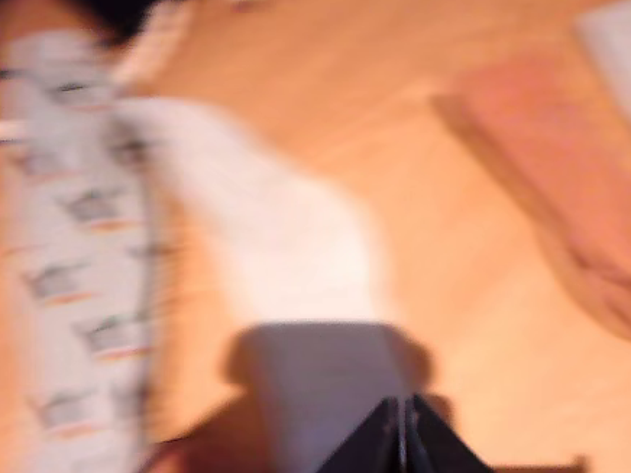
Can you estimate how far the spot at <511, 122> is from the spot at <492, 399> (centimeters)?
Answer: ~14.2 centimeters
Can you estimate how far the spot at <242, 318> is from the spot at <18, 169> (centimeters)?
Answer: ~13.2 centimeters
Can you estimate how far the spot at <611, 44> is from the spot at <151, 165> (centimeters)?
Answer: ~26.0 centimeters
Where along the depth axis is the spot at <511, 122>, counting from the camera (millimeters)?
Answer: Approximately 333 millimeters.
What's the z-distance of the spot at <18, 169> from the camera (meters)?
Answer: The spot at <18, 169> sits about 0.341 meters away.
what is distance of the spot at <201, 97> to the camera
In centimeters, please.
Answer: I'd say 39.4 centimeters.
